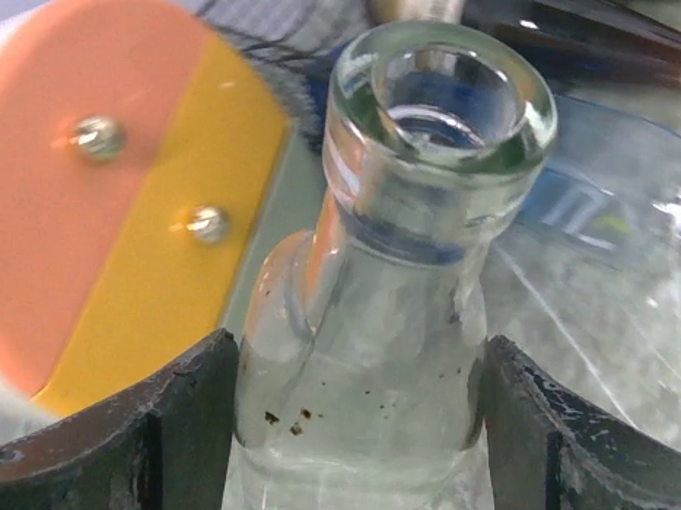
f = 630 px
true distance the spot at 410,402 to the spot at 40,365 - 21 cm
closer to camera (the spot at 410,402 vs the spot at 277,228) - the spot at 410,402
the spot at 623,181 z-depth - 32 cm
